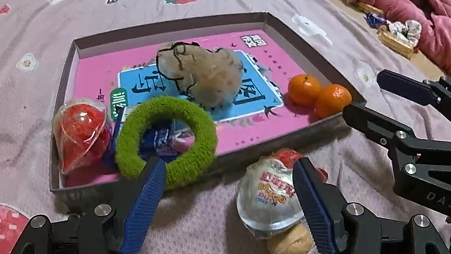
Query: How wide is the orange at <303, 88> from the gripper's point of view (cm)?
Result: 3 centimeters.
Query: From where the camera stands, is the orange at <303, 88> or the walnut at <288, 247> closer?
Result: The walnut.
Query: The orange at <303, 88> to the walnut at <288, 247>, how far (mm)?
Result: 154 millimeters.
